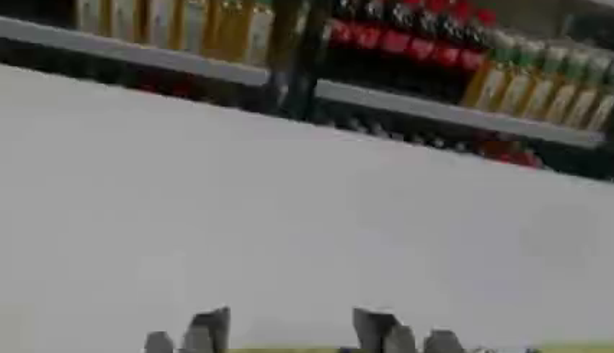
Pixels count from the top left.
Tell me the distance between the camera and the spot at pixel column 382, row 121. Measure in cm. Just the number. 148.2
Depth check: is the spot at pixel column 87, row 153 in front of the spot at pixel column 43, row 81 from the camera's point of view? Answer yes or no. Yes.
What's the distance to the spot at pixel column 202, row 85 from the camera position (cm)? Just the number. 127.7
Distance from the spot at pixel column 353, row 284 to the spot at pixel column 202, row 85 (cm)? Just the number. 102.6
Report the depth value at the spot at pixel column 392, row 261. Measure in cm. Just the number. 40.4
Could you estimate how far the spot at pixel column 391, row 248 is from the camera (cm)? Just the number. 42.3
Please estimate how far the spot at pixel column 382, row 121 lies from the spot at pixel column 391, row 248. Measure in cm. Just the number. 109.4
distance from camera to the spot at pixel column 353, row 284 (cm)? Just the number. 35.7
